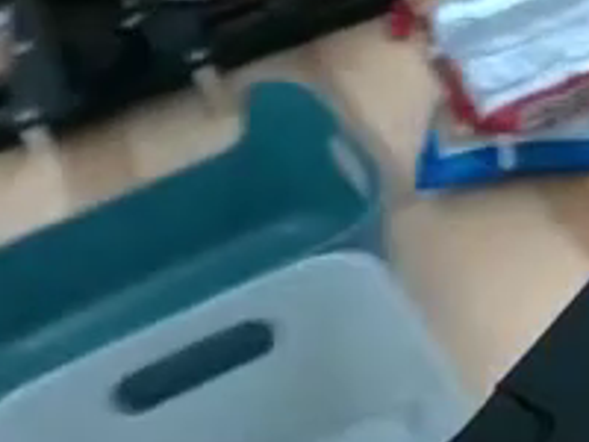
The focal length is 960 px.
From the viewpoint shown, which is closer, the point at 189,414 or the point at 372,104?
the point at 189,414

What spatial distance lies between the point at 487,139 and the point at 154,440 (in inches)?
8.16

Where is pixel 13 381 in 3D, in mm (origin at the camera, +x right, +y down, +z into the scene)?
(-116, 68, 463)

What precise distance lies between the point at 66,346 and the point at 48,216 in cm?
11.8

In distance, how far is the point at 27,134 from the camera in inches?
25.21

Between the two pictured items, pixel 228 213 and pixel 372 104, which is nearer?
pixel 228 213

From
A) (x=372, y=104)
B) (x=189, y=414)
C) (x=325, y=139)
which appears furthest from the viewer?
(x=372, y=104)

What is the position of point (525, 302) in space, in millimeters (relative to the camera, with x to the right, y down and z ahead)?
(100, 36, 408)

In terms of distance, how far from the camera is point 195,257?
0.487m

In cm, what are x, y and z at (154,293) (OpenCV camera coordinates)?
(-6.1, 3.3, 48.2)

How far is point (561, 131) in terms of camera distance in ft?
1.463

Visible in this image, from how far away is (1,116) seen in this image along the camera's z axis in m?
0.647

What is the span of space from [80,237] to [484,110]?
0.624ft

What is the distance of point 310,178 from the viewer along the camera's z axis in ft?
1.556

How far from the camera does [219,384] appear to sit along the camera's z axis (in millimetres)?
356

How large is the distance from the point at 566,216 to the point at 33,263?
9.50 inches

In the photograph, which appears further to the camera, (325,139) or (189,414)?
(325,139)

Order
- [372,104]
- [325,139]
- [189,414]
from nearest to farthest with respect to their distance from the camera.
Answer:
[189,414]
[325,139]
[372,104]

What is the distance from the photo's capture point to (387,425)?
1.235 ft

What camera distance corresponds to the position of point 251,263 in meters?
0.476

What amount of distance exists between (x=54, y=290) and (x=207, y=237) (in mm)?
70

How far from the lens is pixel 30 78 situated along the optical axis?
649 millimetres

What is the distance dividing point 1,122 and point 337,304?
0.361 meters
